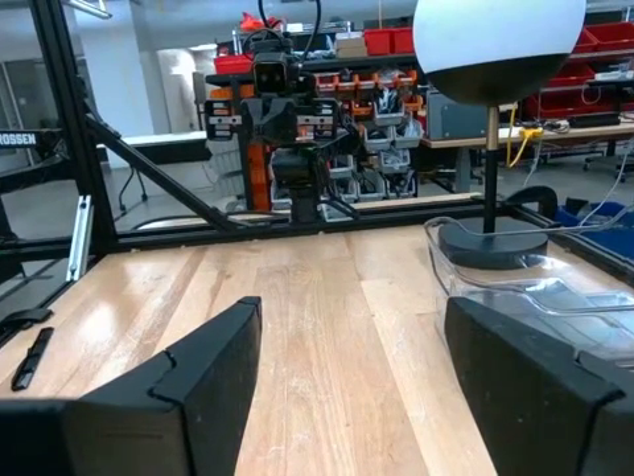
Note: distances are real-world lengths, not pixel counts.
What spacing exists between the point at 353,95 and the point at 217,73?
797 millimetres

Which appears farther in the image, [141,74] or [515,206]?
[141,74]

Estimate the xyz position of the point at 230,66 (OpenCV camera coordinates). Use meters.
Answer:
(-0.484, -0.956, 2.406)

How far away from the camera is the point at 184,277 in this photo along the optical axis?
0.626m

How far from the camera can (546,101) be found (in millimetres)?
3361

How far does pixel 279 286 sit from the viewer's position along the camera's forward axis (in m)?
0.573

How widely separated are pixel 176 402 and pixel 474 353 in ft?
0.208

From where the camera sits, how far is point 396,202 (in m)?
0.885

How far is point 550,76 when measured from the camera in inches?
20.07

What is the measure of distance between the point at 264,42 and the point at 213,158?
2.102 metres

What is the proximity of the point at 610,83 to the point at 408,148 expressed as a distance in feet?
6.220

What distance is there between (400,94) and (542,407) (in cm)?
227.3

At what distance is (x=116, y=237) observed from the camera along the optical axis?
75.2cm

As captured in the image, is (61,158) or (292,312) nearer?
(292,312)

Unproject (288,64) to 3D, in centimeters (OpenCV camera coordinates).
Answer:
(-3.9, -24.0, 59.6)

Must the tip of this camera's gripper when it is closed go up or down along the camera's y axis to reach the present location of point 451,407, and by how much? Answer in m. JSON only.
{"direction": "down", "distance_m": 0.115}

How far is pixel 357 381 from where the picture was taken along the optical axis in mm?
378

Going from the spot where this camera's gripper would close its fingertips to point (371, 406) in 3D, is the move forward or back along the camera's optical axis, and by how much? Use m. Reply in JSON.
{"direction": "forward", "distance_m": 0.239}

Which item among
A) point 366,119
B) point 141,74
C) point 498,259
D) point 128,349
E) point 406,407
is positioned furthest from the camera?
point 141,74

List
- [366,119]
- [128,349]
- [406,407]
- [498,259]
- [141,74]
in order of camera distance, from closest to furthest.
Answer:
[406,407] → [128,349] → [498,259] → [366,119] → [141,74]

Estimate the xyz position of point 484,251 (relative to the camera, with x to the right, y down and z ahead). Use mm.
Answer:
(219, 18, 567)

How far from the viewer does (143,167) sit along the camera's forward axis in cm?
71.4

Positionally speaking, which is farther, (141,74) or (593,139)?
(141,74)

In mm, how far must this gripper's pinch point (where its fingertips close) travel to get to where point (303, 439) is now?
249

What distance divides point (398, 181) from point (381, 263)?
1785 mm

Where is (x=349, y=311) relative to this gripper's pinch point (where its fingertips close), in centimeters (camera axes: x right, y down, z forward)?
(2.8, 6.5, 38.7)

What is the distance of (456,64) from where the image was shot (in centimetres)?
51.4
